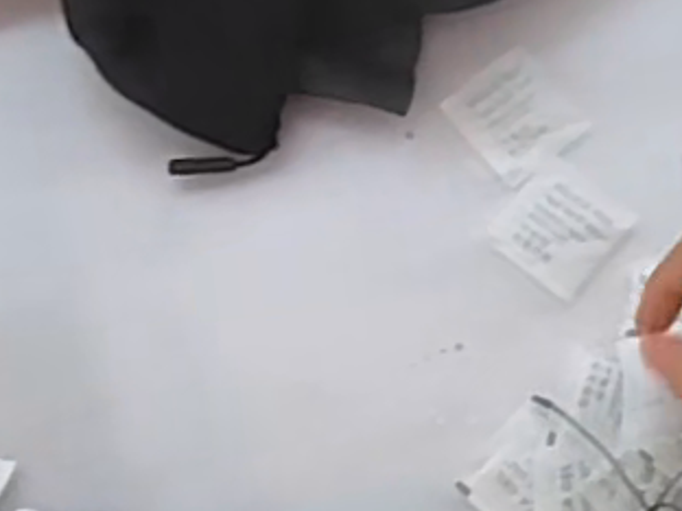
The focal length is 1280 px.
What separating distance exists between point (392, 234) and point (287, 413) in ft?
0.244

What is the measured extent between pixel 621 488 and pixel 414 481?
2.70 inches

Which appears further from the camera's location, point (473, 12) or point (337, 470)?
point (473, 12)

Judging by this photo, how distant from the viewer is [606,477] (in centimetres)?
41.4

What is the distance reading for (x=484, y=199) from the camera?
18.18 inches

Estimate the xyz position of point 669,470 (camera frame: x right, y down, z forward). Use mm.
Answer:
(107, 70, 411)

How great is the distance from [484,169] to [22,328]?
172 millimetres

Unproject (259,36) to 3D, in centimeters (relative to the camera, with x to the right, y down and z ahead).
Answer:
(-3.0, -8.2, 48.1)

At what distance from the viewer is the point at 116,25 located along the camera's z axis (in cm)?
47.4

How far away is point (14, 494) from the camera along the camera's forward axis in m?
0.432

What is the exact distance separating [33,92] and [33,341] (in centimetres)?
9.3

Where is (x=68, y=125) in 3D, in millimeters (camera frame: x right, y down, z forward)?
(-98, -47, 471)

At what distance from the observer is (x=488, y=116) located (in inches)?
18.56

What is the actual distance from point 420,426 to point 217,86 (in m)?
0.145

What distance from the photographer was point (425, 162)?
467 mm

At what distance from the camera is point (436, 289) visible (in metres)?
0.453

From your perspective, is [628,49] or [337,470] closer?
[337,470]

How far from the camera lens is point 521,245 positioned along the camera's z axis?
0.455 meters

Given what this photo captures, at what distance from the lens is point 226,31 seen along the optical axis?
481 mm

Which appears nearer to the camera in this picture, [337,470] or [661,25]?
[337,470]
